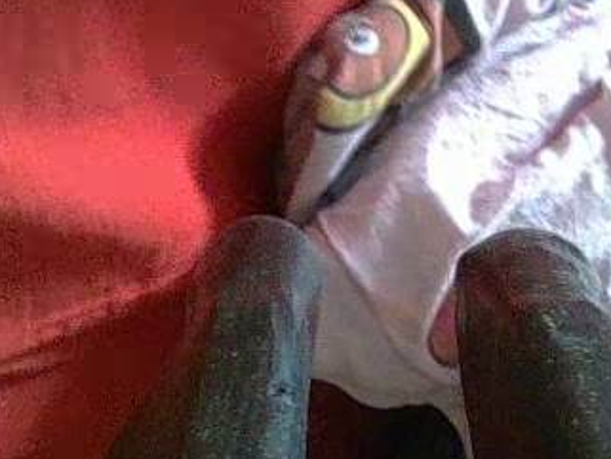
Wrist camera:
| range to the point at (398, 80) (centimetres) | 29 |
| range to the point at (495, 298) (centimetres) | 8 |
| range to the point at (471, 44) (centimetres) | 32 |
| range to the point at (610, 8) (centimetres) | 35 |
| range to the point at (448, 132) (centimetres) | 31 |
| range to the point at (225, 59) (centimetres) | 24 |
